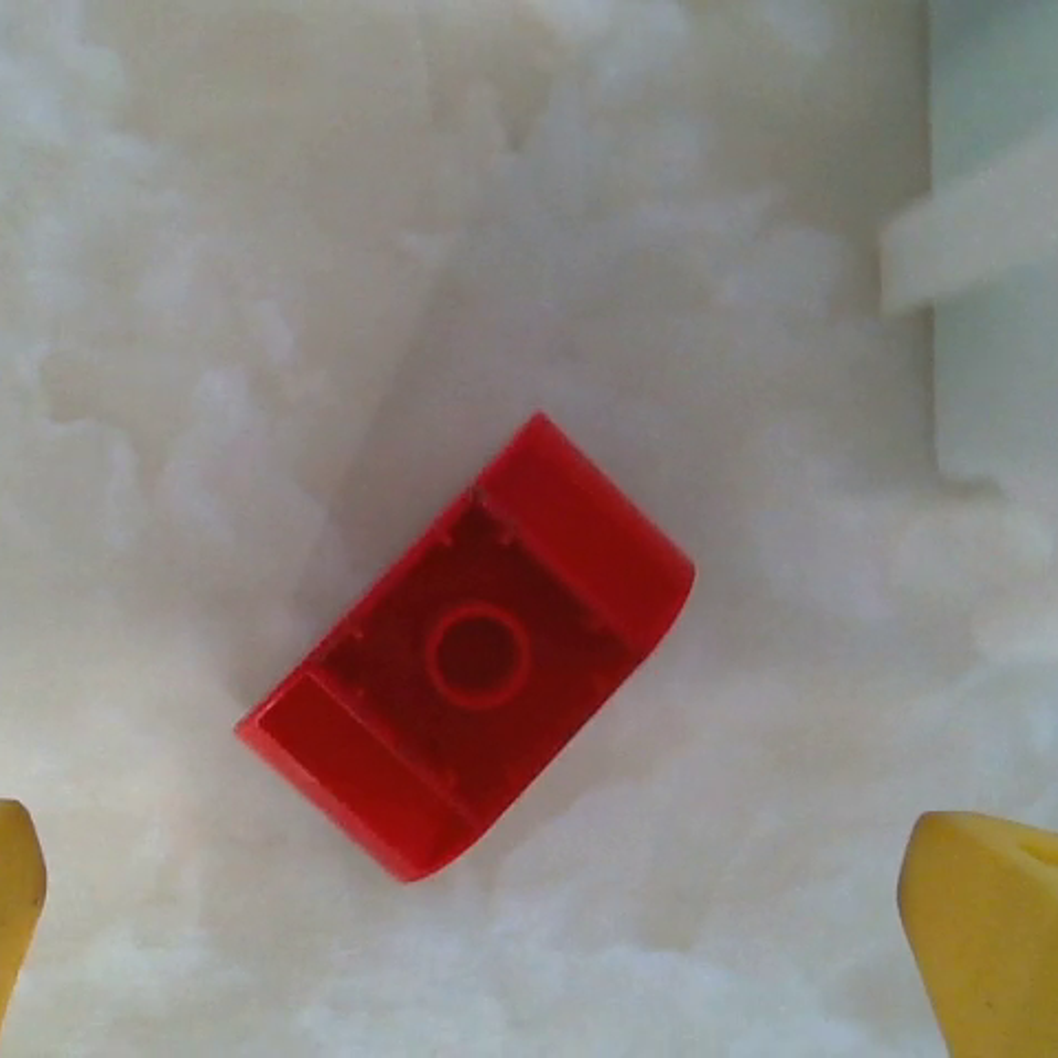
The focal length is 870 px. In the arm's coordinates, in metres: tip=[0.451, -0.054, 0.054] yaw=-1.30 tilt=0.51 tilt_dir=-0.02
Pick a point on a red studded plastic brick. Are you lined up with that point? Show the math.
Red studded plastic brick: at (510, 622)
Where the gripper would land: (447, 803)
Gap right in the image ≈ 0.008 m
Gap up in the image ≈ 0.024 m
Image right, in the arm's axes = (cos(yaw), sin(yaw)) = (cos(-1.30), sin(-1.30)) = (0.267, -0.964)
Image up, in the arm's axes = (-sin(yaw), cos(yaw)) = (0.964, 0.267)
Move = gap right · image right + gap up · image up = 0.008 · (0.267, -0.964) + 0.024 · (0.964, 0.267) = (0.025, -0.001) m
New position = tip + move = (0.451, -0.054) + (0.025, -0.001) = (0.476, -0.055) m
Distance to move = √(0.025² + (-0.001)²) = 0.025 m
Lined up (within 0.02 m)? 0.025 ≥ 0.02, so no
